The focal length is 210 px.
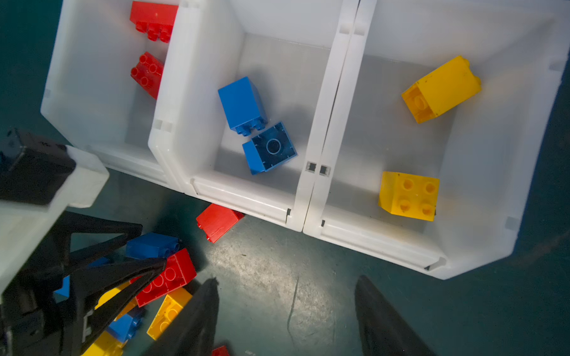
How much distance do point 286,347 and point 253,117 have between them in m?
0.227

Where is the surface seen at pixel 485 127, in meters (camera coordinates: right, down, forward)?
(0.148, -0.035, 0.158)

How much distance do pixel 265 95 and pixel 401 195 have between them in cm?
15.8

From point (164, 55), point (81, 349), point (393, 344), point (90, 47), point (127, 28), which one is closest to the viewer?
point (393, 344)

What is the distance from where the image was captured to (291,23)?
0.628 ft

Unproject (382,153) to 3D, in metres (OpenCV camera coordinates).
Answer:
(0.096, -0.023, 0.210)

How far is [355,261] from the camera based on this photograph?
0.720 ft

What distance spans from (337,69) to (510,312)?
0.256 meters

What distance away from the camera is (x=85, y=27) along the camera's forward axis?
0.184m

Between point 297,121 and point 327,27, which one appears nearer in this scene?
point 327,27

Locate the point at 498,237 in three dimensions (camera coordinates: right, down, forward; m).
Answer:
(0.129, 0.034, 0.132)

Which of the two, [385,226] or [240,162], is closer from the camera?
[385,226]

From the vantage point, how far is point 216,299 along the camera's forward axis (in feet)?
0.319

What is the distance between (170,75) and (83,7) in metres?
0.111

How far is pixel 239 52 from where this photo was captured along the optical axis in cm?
22.4

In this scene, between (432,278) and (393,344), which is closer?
(393,344)

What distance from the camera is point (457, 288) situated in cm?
20.6

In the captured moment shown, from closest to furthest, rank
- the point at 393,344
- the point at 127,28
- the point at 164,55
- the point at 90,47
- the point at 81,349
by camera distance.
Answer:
the point at 393,344 → the point at 81,349 → the point at 90,47 → the point at 127,28 → the point at 164,55

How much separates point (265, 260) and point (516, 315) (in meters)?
0.234

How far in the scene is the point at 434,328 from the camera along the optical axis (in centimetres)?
21.0

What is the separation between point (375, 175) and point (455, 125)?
81mm

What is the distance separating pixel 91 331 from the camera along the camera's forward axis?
0.162 metres

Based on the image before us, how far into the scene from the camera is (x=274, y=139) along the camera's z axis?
0.613 ft
